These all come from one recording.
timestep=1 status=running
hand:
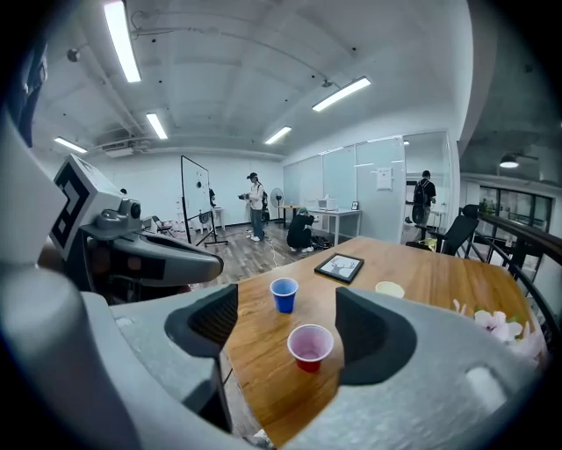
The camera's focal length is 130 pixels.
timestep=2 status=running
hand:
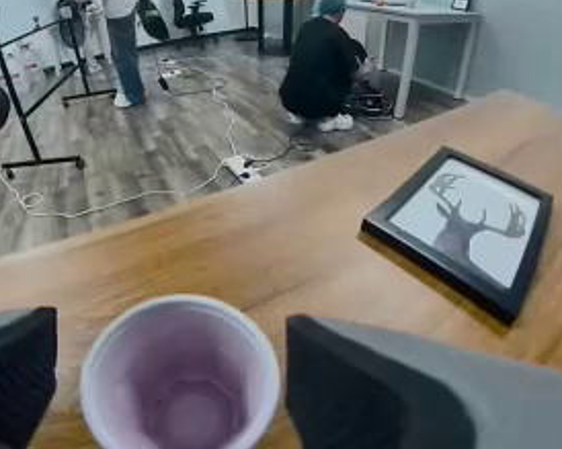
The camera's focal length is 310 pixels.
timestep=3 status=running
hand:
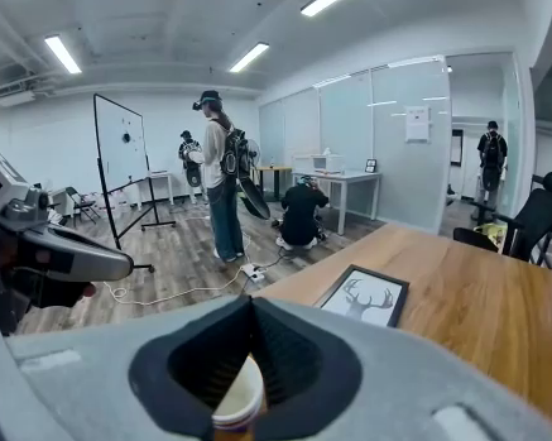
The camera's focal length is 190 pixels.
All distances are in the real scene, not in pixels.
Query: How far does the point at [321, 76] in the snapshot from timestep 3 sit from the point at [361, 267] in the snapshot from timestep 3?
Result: 12.7 ft
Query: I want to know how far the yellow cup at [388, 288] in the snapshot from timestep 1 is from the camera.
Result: About 0.9 ft.
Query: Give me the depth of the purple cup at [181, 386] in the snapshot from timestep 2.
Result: The depth is 0.5 ft.
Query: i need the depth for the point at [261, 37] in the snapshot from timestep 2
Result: It's roughly 12.0 ft from the lens.
